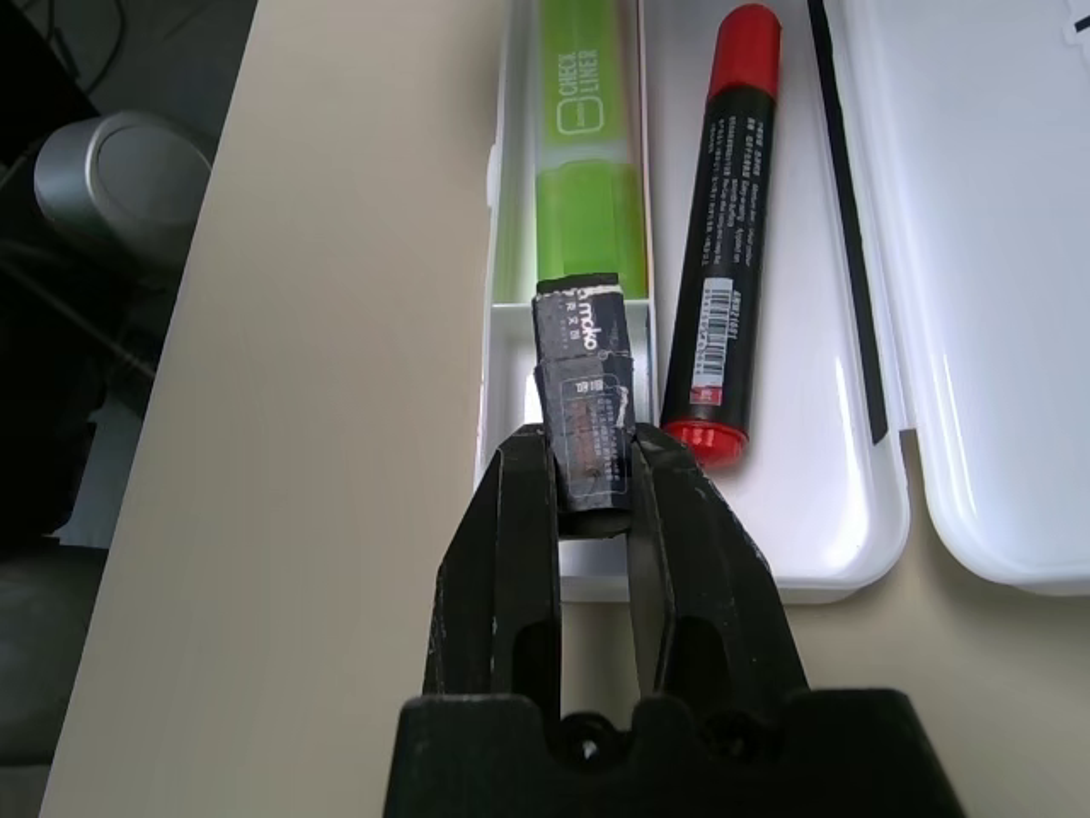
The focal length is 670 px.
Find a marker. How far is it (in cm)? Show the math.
Location: (709, 379)
Edges: (688, 231), (763, 237)
Span in the image = sqrt((763 - 688)**2 + (237 - 231)**2) = 75 px
Physical span ~ 1.7 cm
Depth = focal length * physical span / span in the image = 670 * 1.7 / 75 = 15.2 cm
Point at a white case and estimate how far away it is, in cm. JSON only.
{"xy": [963, 92], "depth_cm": 14.2}
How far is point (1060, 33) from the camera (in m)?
0.126
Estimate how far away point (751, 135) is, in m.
0.159
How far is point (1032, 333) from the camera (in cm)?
12.1
